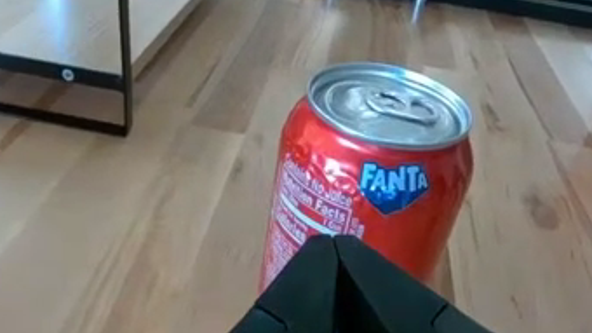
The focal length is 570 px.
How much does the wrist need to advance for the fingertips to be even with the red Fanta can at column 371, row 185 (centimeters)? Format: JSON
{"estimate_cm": 5.8}
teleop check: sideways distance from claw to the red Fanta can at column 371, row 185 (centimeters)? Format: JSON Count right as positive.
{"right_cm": 1.5}
